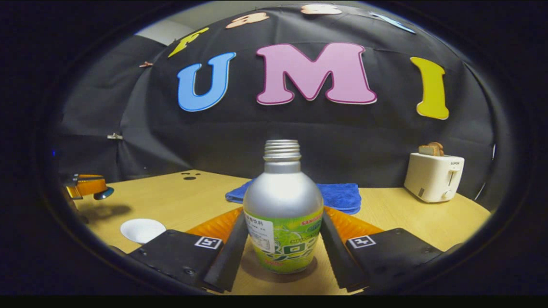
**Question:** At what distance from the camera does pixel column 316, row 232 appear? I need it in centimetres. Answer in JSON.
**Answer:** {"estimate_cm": 11.0}

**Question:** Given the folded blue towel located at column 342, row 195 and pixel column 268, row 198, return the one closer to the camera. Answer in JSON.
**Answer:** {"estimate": "pixel column 268, row 198"}

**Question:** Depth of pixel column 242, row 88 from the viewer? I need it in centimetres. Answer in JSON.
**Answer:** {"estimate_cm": 48.2}

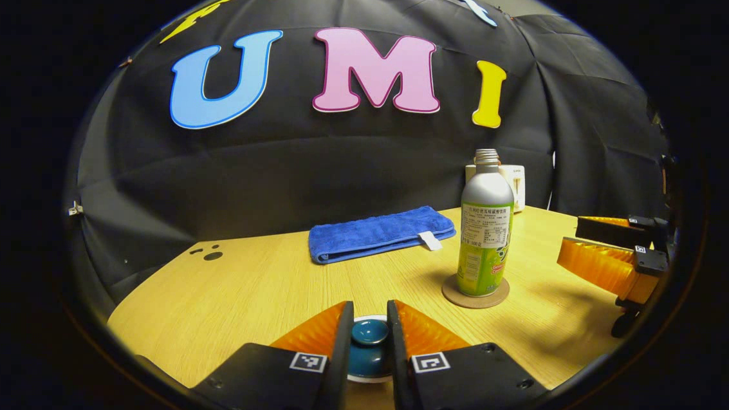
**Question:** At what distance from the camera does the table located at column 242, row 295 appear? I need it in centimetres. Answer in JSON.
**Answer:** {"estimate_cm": 27.3}

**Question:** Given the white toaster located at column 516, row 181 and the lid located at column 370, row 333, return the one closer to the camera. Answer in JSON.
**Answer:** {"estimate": "lid"}

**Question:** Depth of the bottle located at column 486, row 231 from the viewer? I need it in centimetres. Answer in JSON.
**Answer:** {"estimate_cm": 19.0}

